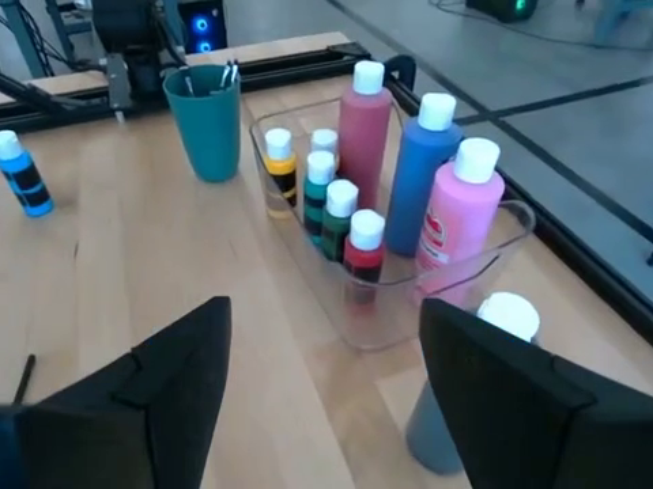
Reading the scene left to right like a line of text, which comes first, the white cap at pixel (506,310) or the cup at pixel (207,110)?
the cup
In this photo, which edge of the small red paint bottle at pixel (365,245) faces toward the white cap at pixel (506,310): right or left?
right
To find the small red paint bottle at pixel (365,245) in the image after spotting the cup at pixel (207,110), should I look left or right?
right
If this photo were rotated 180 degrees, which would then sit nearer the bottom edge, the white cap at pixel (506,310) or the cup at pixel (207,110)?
the cup
